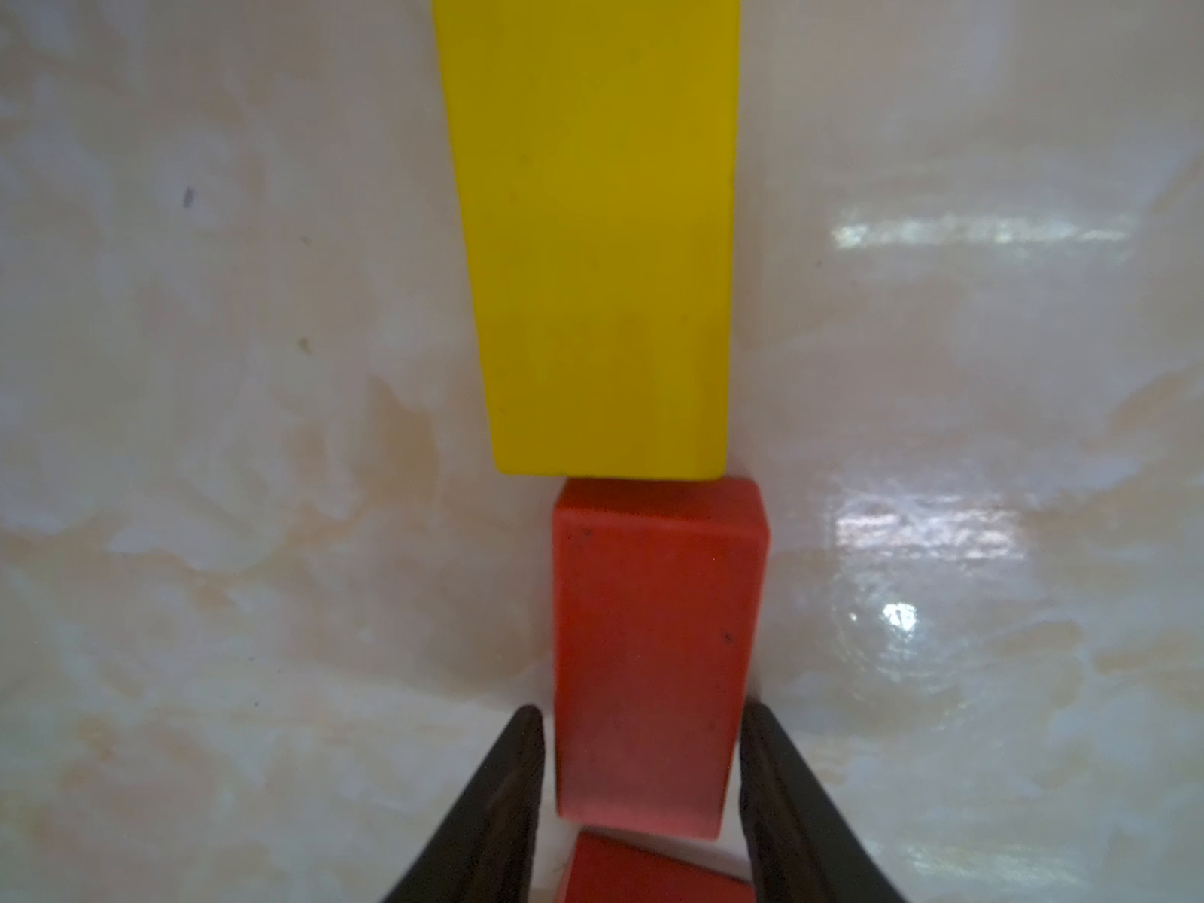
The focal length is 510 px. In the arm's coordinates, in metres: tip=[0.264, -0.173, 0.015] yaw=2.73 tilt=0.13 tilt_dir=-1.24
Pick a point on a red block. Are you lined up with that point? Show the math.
Red block: pixel (656, 649)
Going straight down, the gripper lands at: (647, 729)
Gap right in the picture ≈ 0.003 m
Gap up in the picture ≈ 0.026 m
Picture right, in the arm's axes = (cos(yaw), sin(yaw)) = (cos(2.73), sin(2.73)) = (-0.916, 0.400)
Picture up, in the arm's axes = (-sin(yaw), cos(yaw)) = (-0.400, -0.916)
Move = gap right × picture right + gap up × picture up = 0.003 × (-0.916, 0.400) + 0.026 × (-0.400, -0.916) = (-0.013, -0.023) m
Goal = tip + move = (0.264, -0.173) + (-0.013, -0.023) = (0.251, -0.196) m
Length of the move = √((-0.013)² + (-0.023)²) = 0.026 m
Lined up (within 0.02 m)? 0.026 ≥ 0.02, so no
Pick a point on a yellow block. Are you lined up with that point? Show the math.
Yellow block: pixel (605, 235)
Going straight down, the gripper lands at: (647, 729)
Gap right in the picture ≈ -0.003 m
Gap up in the picture ≈ 0.083 m
Picture right, in the arm's axes = (cos(yaw), sin(yaw)) = (cos(2.73), sin(2.73)) = (-0.916, 0.400)
Picture up, in the arm's axes = (-sin(yaw), cos(yaw)) = (-0.400, -0.916)
Move = gap right × picture right + gap up × picture up = -0.003 × (-0.916, 0.400) + 0.083 × (-0.400, -0.916) = (-0.030, -0.077) m
Goal = tip + move = (0.264, -0.173) + (-0.030, -0.077) = (0.234, -0.250) m
Length of the move = √((-0.030)² + (-0.077)²) = 0.083 m
Lined up (within 0.02 m)? 0.083 ≥ 0.02, so no
